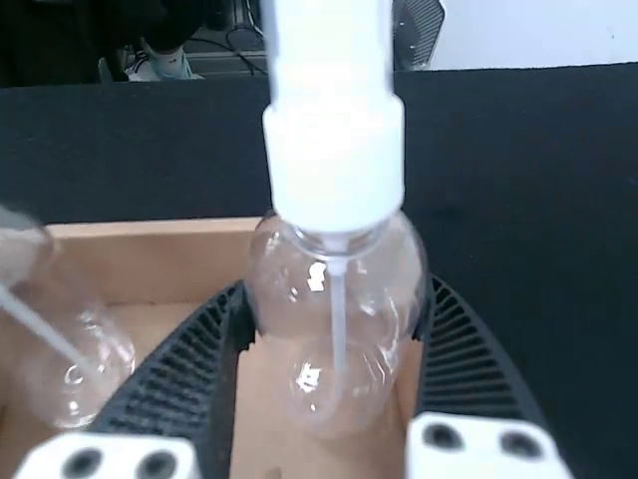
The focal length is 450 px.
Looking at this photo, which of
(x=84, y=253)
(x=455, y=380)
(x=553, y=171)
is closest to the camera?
(x=455, y=380)

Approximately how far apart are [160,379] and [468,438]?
60 millimetres

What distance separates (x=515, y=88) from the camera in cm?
29.2

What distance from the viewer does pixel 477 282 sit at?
0.218m

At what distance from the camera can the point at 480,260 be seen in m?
0.224

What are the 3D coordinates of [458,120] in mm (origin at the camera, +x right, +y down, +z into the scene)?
(89, -69, 279)

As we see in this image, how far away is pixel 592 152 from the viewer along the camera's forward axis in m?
0.262

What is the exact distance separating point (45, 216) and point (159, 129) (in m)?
0.082

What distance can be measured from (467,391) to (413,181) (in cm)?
17.7

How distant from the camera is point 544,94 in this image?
289 millimetres

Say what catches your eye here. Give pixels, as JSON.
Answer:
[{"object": "clear bottle", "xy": [335, 328]}]

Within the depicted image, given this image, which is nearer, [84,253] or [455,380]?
[455,380]

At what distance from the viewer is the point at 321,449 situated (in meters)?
0.181

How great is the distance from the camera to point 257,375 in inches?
7.74

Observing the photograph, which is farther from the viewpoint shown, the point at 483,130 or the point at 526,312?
the point at 483,130

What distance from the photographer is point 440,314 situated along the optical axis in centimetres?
11.2

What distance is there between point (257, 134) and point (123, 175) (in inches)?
3.25

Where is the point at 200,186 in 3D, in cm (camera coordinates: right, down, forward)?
(-6.4, -2.7, 25.6)
